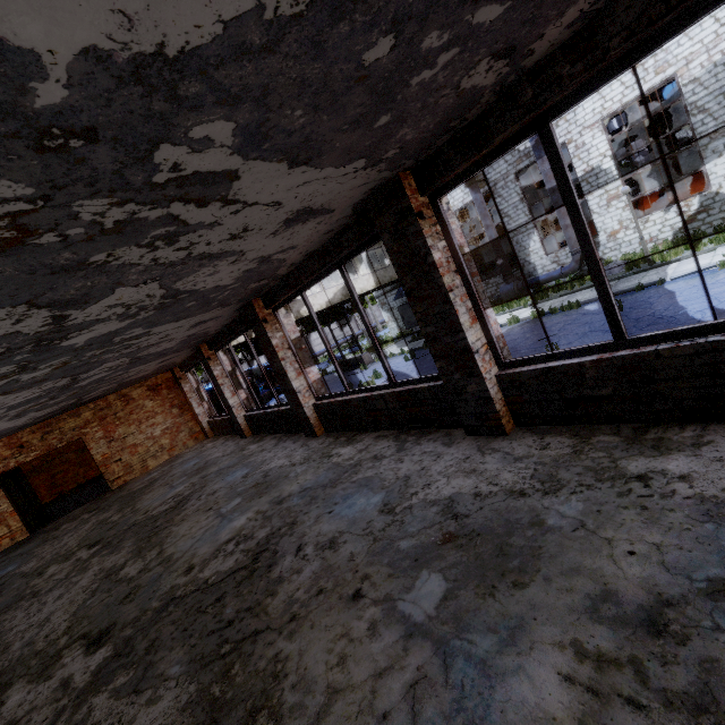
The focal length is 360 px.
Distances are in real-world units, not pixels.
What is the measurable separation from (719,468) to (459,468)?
6.94 ft

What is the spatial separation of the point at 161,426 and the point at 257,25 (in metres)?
15.6

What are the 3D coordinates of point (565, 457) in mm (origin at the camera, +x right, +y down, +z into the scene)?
(1906, 887, 3398)

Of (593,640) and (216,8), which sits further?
(593,640)

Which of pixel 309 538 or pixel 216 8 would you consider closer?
pixel 216 8

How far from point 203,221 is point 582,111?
22.2m

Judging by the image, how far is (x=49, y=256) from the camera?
2.41 metres

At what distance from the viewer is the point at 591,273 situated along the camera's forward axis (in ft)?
10.8

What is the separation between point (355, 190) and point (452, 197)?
76.0 feet

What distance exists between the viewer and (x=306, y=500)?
16.4ft

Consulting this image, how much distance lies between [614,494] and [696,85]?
2114 centimetres

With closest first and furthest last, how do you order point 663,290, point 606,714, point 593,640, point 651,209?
point 606,714 → point 593,640 → point 663,290 → point 651,209

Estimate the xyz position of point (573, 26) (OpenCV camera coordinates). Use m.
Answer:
(1.48, -2.36, 2.54)

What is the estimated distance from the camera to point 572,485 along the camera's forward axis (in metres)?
3.00

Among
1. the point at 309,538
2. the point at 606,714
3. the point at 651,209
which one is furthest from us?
the point at 651,209

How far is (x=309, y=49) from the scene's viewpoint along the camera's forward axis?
66.1 inches

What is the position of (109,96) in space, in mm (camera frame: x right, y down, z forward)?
(-1016, -1066, 1455)

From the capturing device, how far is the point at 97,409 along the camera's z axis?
526 inches

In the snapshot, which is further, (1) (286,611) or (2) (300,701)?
(1) (286,611)

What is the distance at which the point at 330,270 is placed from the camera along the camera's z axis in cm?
580

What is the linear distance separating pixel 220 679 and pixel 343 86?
4063mm

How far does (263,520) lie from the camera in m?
4.99

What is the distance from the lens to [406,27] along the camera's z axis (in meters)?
1.82
